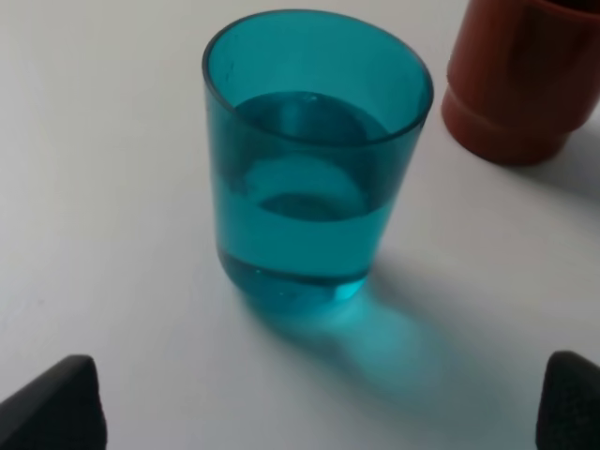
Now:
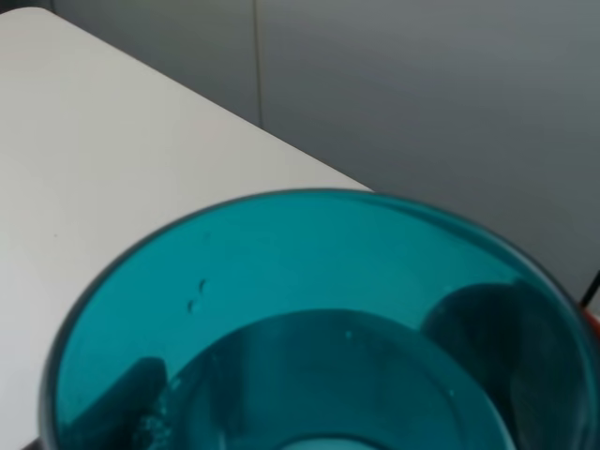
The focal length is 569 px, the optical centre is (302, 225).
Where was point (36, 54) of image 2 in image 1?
out of view
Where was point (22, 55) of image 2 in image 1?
out of view
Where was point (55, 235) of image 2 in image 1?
out of view
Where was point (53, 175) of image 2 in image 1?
out of view
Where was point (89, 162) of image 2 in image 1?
out of view
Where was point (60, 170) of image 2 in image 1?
out of view
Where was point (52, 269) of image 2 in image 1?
out of view
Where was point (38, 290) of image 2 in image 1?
out of view
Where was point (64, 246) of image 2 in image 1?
out of view
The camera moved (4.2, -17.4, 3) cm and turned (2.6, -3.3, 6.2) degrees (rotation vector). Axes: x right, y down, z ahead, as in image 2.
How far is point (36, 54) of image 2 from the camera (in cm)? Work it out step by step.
Same point in image 1: out of view, so can't triangulate
Depth by eye ~ 55.5 cm
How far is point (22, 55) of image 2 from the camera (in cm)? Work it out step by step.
Same point in image 1: out of view, so can't triangulate
Depth by eye ~ 55.5 cm
